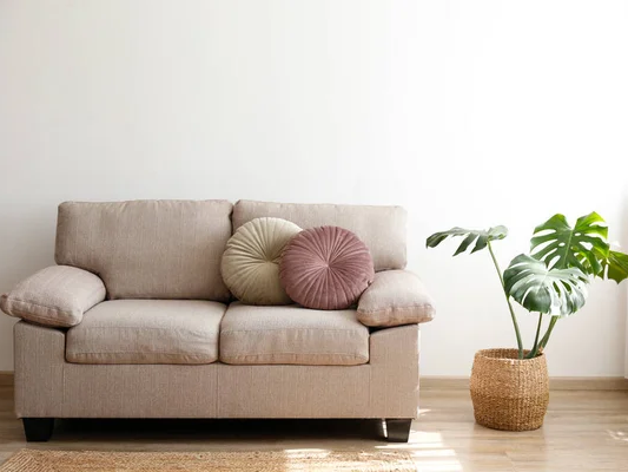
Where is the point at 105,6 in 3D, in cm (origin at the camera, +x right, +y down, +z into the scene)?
(-102, -112, 425)

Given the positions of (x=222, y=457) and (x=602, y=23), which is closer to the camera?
(x=222, y=457)

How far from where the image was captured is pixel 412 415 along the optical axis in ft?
11.1

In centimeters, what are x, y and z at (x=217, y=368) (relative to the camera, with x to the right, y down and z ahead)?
(-37, 51, 336)

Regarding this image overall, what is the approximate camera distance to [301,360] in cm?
334

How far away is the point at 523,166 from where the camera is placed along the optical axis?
169 inches

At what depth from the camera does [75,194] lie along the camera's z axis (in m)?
4.31

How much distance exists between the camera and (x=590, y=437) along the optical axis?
3535 mm

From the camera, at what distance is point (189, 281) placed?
3890 mm

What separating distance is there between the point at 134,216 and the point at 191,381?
0.94 metres

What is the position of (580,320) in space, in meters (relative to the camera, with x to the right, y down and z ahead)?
(1.33, 0.42, 4.32)

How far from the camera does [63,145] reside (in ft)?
14.1

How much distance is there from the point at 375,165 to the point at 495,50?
2.68 ft

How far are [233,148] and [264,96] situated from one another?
297 mm

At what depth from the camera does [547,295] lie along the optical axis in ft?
10.5

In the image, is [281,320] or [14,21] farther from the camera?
[14,21]

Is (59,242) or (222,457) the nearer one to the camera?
(222,457)

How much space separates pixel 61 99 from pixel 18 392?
5.15ft

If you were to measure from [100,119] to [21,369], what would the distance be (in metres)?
1.43

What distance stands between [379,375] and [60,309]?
1.26 m

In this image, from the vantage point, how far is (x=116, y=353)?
10.9 ft
